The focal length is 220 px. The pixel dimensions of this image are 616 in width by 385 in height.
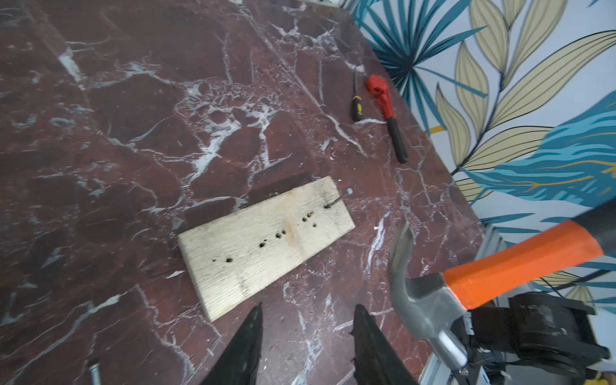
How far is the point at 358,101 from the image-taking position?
18.56 inches

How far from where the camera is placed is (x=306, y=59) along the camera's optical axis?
0.46 metres

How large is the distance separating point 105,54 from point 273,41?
0.880 feet

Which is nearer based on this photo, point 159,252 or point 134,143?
point 159,252

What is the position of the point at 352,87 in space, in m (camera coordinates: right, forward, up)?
(0.106, 0.502, 0.226)

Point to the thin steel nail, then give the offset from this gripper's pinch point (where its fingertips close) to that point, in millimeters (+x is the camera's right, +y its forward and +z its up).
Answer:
[332,203], offset (34, 198, 35)

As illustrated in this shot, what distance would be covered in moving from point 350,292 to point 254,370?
25.2 centimetres

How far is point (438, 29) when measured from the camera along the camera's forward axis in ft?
1.75

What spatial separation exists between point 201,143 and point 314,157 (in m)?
0.17

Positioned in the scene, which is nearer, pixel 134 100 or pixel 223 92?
pixel 134 100

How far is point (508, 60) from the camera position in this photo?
466mm

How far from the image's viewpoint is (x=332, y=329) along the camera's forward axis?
10.99 inches

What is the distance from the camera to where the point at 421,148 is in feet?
1.84

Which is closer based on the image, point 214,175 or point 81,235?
point 81,235

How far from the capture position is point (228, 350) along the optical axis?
6.9cm

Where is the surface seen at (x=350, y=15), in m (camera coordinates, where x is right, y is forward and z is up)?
(0.128, 0.639, 0.487)

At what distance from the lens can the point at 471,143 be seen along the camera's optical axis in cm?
57.0

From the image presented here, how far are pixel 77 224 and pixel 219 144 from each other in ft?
0.52
